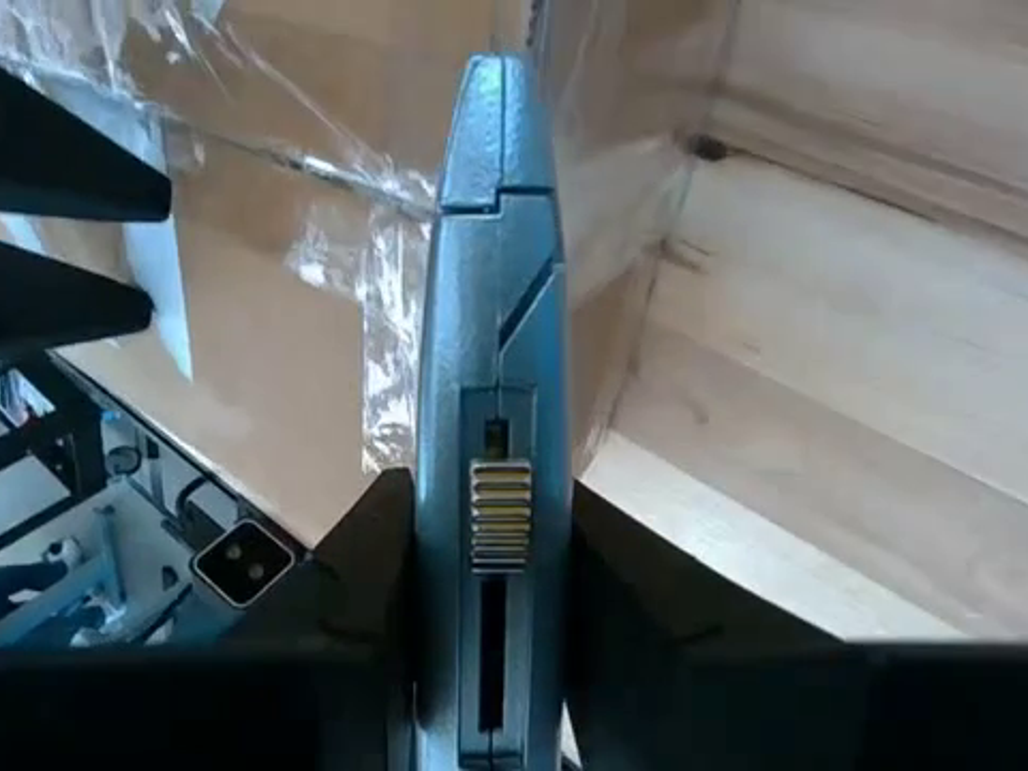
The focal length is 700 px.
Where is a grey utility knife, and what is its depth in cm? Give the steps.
Position in the image: (480, 386)
Endpoints: (419, 411), (566, 413)
Apparent size = sqrt((566 - 419)^2 + (413 - 411)^2) = 147 px
Physical size: about 1.7 cm
Distance from the camera = focal length * physical size / apparent size = 700 * 1.7 / 147 = 8.1 cm
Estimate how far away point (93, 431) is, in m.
2.324
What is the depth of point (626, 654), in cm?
6.8
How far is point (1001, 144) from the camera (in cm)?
13.9
